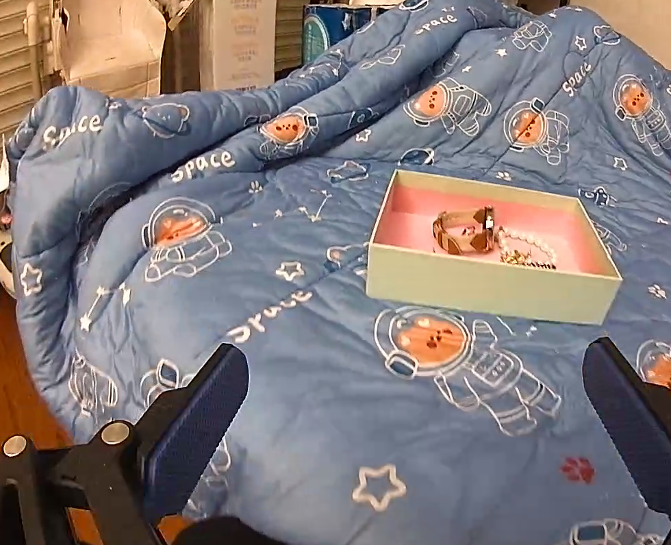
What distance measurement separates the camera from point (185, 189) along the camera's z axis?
0.401 metres

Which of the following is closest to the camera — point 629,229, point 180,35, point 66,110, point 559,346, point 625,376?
point 625,376

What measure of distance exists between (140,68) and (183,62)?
245 millimetres

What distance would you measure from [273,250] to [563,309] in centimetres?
24.9

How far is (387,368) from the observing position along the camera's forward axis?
0.886 feet

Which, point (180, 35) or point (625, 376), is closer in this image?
point (625, 376)

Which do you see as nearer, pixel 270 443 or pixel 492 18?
pixel 270 443

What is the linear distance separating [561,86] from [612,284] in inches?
14.85

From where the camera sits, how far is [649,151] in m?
0.501

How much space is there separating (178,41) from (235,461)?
55.26 inches

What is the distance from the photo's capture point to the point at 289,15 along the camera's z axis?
161.3cm

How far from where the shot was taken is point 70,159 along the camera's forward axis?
1.133 feet

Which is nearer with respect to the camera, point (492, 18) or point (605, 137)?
point (605, 137)

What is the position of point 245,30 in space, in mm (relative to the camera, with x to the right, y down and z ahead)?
(-179, -418, 648)

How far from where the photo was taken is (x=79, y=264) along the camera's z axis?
1.198ft

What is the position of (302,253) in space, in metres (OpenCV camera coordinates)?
(-0.029, -0.016, 0.371)

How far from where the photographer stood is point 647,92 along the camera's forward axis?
0.474 m

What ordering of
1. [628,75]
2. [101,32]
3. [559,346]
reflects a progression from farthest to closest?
[101,32] > [628,75] > [559,346]

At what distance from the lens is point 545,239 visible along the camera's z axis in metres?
0.411

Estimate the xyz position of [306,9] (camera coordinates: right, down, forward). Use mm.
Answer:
(-80, -517, 725)

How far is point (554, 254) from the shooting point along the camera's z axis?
1.266 ft

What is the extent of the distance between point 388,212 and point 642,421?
0.351 meters
